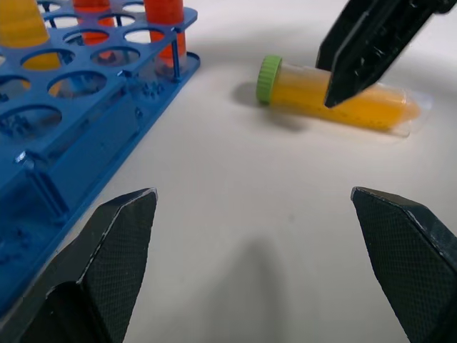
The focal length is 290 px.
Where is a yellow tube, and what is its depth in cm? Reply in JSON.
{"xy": [297, 88], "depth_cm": 19.9}
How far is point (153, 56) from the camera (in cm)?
17.7
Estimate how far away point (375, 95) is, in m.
0.191
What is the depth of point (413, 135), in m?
0.198
